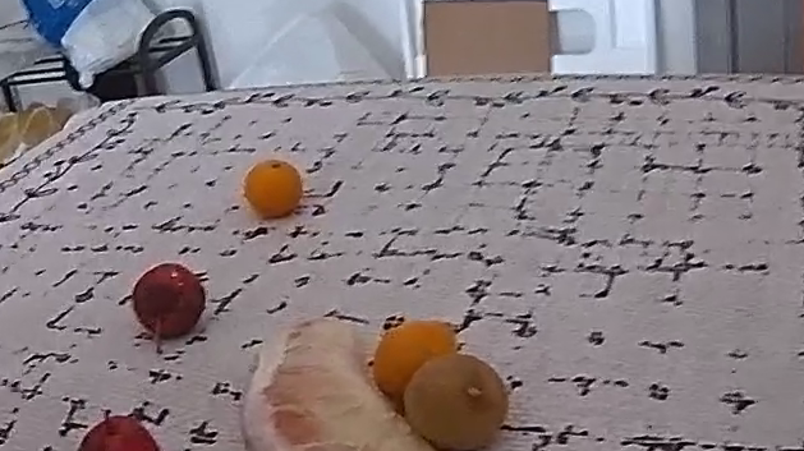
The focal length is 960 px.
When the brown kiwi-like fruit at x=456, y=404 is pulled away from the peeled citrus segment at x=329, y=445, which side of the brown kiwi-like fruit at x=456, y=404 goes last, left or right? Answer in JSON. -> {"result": "left"}
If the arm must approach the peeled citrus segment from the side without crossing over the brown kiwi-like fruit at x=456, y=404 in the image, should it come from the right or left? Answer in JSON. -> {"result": "left"}
